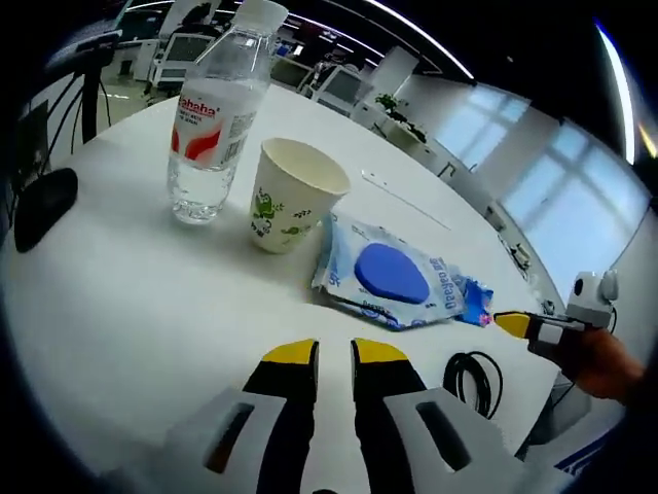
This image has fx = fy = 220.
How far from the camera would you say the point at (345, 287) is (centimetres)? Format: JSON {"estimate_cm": 18.7}
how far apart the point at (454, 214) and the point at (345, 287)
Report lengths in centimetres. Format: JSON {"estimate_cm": 66.5}
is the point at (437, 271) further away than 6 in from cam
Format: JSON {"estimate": true}
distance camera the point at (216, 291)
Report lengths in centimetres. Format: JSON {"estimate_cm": 13.6}
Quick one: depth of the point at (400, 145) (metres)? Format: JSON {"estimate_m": 3.111}
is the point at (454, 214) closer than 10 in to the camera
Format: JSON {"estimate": false}
